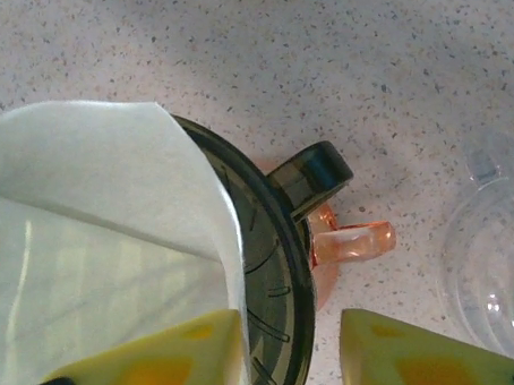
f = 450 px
Query: Pulled directly away from the camera, would the dark dripper lead the way ahead of the orange cup?
Result: No
Query: Should the operator aim the camera further right or left to push the orange cup out of the frame sooner?
Result: Left
Query: If the orange cup and the dark dripper swapped places, would the orange cup look smaller to the camera afterward?
Result: No
